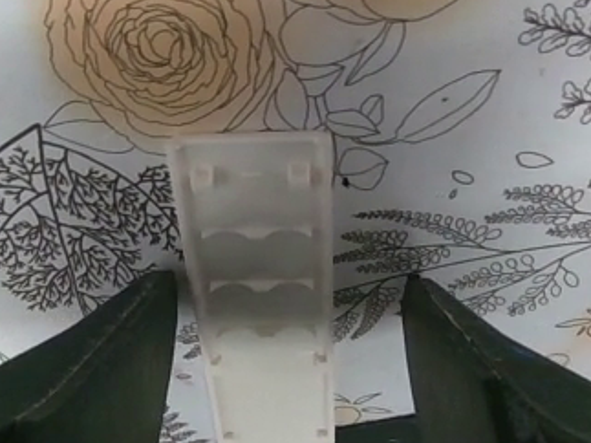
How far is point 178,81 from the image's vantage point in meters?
0.121

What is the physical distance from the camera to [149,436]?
123 mm

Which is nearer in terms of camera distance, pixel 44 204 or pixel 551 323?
pixel 44 204

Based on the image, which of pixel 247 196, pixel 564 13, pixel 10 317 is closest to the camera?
pixel 564 13

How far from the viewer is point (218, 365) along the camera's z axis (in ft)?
0.532

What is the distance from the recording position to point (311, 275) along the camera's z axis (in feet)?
0.482

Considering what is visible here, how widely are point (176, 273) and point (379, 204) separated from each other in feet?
0.146

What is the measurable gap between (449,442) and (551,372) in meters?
0.019

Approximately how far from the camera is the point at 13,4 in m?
0.113

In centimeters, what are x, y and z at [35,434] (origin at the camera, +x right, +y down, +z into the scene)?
(-2.6, 2.1, 7.1)

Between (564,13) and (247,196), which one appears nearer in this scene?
(564,13)

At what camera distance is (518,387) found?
0.088 m

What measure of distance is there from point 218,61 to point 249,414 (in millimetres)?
90

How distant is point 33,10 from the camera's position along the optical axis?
0.372ft

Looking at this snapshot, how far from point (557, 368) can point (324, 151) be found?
0.181ft

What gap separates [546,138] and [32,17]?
90mm

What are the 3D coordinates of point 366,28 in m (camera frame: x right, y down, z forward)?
(0.012, -0.031, 0.116)

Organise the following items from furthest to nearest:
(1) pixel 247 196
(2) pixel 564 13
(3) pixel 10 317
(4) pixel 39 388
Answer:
(3) pixel 10 317 > (1) pixel 247 196 > (2) pixel 564 13 > (4) pixel 39 388

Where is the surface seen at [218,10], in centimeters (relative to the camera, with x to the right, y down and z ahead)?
(-1.2, -3.4, 11.4)

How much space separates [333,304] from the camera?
0.505ft

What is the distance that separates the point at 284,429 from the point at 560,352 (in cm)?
6.7

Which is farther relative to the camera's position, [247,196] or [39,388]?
[247,196]

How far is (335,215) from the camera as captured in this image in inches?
5.48
